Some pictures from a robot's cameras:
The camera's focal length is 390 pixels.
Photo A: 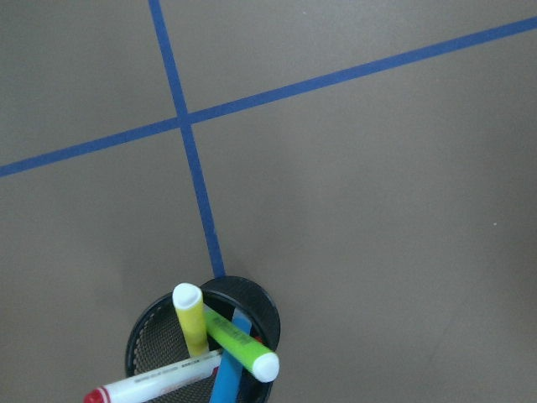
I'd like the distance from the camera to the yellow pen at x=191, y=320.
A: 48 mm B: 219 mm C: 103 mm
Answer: B
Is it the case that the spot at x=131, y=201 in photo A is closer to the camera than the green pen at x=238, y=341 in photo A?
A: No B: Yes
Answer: A
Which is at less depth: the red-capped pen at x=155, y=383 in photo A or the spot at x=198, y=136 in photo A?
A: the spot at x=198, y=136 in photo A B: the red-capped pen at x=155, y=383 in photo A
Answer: B
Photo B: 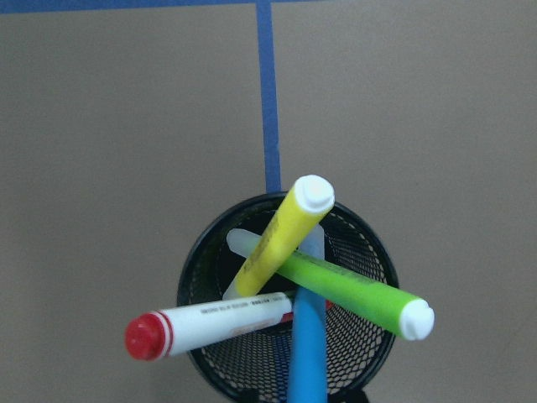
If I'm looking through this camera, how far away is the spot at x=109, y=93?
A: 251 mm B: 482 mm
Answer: A
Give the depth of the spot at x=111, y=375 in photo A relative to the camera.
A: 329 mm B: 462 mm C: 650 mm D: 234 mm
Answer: A
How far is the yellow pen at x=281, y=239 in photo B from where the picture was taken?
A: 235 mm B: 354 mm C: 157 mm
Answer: C
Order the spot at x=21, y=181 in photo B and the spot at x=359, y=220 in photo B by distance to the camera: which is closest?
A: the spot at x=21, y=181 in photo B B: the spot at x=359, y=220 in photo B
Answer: B
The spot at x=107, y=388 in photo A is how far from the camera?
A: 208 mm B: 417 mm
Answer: A
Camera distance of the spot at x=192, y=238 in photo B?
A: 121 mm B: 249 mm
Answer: B
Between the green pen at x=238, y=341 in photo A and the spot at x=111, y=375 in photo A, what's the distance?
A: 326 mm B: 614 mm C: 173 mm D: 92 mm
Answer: C
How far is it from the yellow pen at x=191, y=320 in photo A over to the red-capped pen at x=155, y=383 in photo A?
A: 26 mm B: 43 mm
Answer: B
